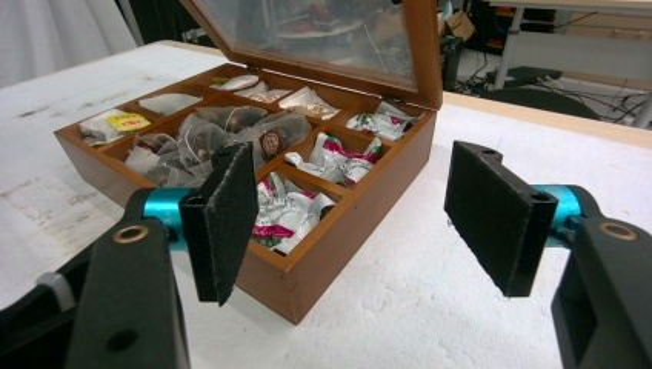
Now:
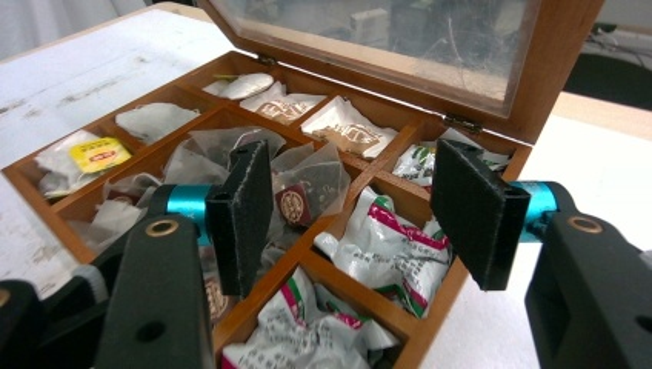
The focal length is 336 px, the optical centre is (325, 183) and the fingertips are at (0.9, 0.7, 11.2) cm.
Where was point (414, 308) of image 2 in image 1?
[348, 185]
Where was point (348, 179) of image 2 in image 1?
[310, 127]
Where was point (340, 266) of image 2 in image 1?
[301, 169]
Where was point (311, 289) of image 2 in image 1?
[282, 185]
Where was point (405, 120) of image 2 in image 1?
[352, 100]
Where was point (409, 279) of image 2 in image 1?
[347, 173]
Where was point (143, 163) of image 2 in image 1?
[162, 126]
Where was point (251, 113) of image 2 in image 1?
[242, 97]
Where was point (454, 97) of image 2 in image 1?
[382, 80]
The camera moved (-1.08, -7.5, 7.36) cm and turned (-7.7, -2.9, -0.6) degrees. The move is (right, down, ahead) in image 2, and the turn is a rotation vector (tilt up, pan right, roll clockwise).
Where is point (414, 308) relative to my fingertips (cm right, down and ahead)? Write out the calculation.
In image 1: (348, 185)
Lens distortion: small
With the camera's turn undone = (348, 185) rotated by (7.7, 2.9, 0.6) degrees = (366, 140)
Shift in y = 140 - 308 = -168 px
Pixels from centre = 140 - 183 = -43 px
Depth = (focal length × move down - pixels from centre × move ahead) / shift = (336 × (-7.5) - (-43) × 7.36) / (-168) = (-2520 - (-316.48)) / (-168) = -2203.52 / (-168) = 13.1 cm
Right of the camera = (x - centre x) × depth / focal length = (414 - 325) × 13.1 / 336 = 3.5 cm
Down from the camera = (y - centre y) × depth / focal length = (308 - 183) × 13.1 / 336 = 4.9 cm
From the fingertips = (right, down, depth) - fingertips = (3.5, 4.9, 13.1) - (0.9, 0.7, 11.2) = (2.6, 4.2, 1.9) cm
Would closing now pinch that exact spot? no
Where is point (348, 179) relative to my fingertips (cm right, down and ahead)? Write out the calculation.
In image 1: (310, 127)
Lens distortion: small
With the camera's turn undone = (310, 127) rotated by (7.7, 2.9, 0.6) degrees = (328, 79)
Shift in y = 79 - 179 = -100 px
Pixels from centre = 79 - 183 = -104 px
Depth = (focal length × move down - pixels from centre × move ahead) / shift = (336 × (-7.5) - (-104) × 7.36) / (-100) = (-2520 - (-765.44)) / (-100) = -1754.56 / (-100) = 17.5 cm
Right of the camera = (x - centre x) × depth / focal length = (348 - 325) × 17.5 / 336 = 1.2 cm
Down from the camera = (y - centre y) × depth / focal length = (179 - 183) × 17.5 / 336 = -0.2 cm
From the fingertips = (right, down, depth) - fingertips = (1.2, -0.2, 17.5) - (0.9, 0.7, 11.2) = (0.3, -0.9, 6.3) cm
Would closing now pinch that exact spot? no
